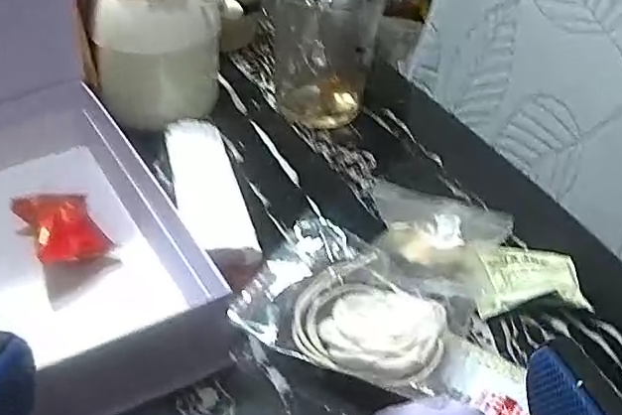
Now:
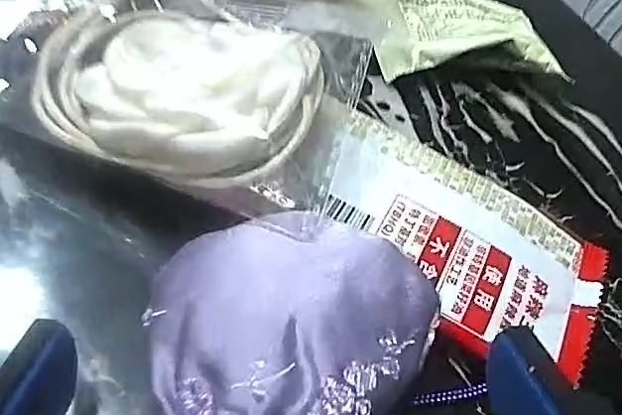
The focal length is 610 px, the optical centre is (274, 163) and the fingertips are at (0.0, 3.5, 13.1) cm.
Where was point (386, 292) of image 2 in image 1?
out of view
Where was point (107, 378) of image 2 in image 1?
out of view
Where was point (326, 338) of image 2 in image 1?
out of view
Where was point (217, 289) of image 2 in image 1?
out of view
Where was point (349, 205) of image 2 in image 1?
[460, 392]
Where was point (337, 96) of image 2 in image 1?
[456, 333]
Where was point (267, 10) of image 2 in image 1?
[413, 281]
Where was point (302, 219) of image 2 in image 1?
[437, 399]
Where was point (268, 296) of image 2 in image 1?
out of view
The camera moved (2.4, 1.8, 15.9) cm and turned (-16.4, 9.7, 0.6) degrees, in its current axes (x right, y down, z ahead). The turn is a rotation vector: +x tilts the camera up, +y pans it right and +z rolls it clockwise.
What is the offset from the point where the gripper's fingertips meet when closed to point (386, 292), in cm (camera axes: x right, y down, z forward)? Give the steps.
In image 1: out of view, so can't triangulate
Depth ≈ 12.3 cm
Right of the camera = (x - centre x) × depth / focal length = (386 - 274) × 12.3 / 610 = 2.3 cm
Down from the camera = (y - centre y) × depth / focal length = (292 - 163) × 12.3 / 610 = 2.6 cm
Offset = (right, down, depth) - fingertips = (2.3, 2.6, 12.3) - (0.0, 3.5, 13.1) = (2.3, -0.9, -0.8) cm
If I closed now, would that point be between the fingertips? maybe
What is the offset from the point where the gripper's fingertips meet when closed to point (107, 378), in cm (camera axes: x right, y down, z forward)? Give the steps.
In image 1: out of view, so can't triangulate
Depth ≈ 13.4 cm
Right of the camera ≈ -4.0 cm
Down from the camera ≈ 5.1 cm
Offset = (right, down, depth) - fingertips = (-4.0, 5.1, 13.4) - (0.0, 3.5, 13.1) = (-4.0, 1.6, 0.3) cm
If I closed now, would that point be between the fingertips? maybe
